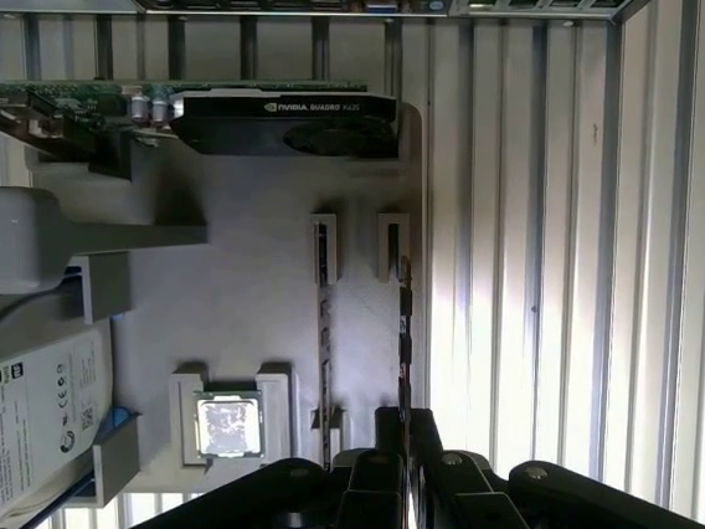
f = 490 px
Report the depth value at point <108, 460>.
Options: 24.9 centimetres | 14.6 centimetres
24.9 centimetres
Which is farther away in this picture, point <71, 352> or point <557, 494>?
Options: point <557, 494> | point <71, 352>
point <71, 352>
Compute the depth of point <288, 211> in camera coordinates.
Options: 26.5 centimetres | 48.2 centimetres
26.5 centimetres
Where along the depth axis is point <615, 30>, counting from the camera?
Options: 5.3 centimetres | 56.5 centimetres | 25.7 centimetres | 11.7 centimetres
25.7 centimetres
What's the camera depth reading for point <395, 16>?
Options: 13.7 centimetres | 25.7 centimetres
25.7 centimetres
